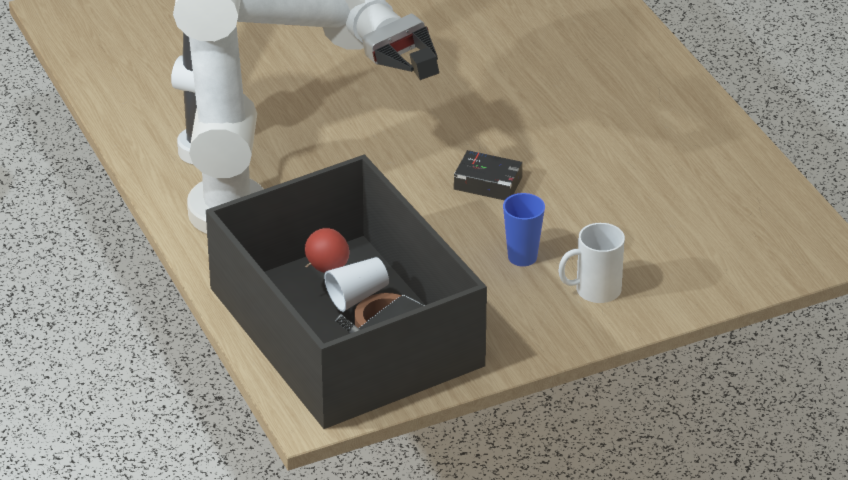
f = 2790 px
### Are the camera and the cube seen at (424, 63) separated by more than 2 metres?
A) No
B) Yes
B) Yes

### From where this photo was taken, how far away is the box seen at (488, 175)?
A) 3.22 metres
B) 4.89 metres
B) 4.89 metres

### Checking: how far is point (117, 395) from my camera right now?
A) 5.45 metres
B) 2.87 metres
A) 5.45 metres

### Find the distance between the cup seen at (523, 227) and the camera.
A) 15.74 metres
B) 4.68 metres
C) 8.59 metres
B) 4.68 metres

### Report the point-to-point distance between the cup seen at (523, 227) and the box seen at (488, 175).
A) 0.12 metres
B) 0.23 metres
C) 0.06 metres
D) 0.03 metres
B) 0.23 metres

### Range to point (362, 274)?
A) 4.58 metres
B) 7.35 metres
C) 2.86 metres
D) 11.77 metres
A) 4.58 metres

### How much is the distance from point (117, 395) to the cube seen at (424, 63)?
A) 2.31 metres
B) 0.60 metres
C) 1.18 metres
C) 1.18 metres

